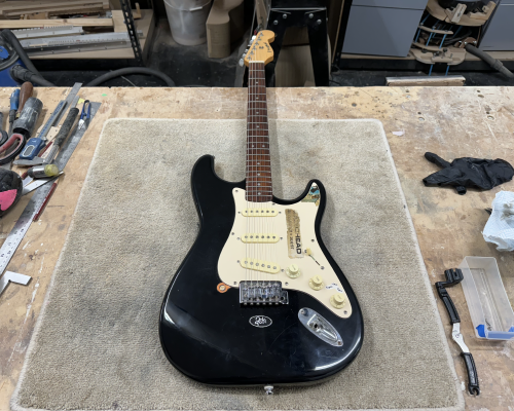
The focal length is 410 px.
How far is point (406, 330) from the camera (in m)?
0.825
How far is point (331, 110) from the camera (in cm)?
115.1
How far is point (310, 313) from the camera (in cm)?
76.4
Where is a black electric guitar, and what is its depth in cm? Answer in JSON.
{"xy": [258, 274], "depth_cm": 80.0}
